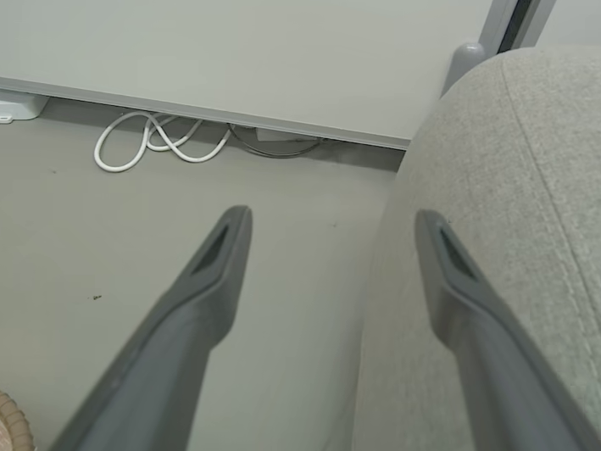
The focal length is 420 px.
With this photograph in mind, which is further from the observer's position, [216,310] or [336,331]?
[336,331]

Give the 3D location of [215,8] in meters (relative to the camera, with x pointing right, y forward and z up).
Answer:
(-0.110, 0.528, 0.281)

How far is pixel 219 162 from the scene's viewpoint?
0.674m

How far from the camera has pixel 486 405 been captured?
63 millimetres

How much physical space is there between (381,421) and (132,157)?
58.5 centimetres

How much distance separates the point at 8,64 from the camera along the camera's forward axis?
636 millimetres

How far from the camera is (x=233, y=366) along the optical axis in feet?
1.465

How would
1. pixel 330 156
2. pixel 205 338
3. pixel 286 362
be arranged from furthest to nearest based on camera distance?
pixel 330 156
pixel 286 362
pixel 205 338

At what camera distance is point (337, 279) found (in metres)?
0.532

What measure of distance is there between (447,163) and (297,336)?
308 mm

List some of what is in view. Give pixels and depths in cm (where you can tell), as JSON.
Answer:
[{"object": "small white box", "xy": [10, 103], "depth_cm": 69.3}, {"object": "coiled white cable", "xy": [153, 144]}]

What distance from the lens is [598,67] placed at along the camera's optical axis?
0.211 metres

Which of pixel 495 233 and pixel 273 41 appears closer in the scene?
pixel 495 233

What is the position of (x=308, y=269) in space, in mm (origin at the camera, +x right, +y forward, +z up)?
(11, 540, -56)

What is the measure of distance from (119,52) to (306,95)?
10.66 inches

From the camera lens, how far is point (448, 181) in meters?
0.211

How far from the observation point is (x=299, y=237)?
57.4 centimetres

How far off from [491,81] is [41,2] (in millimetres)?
603
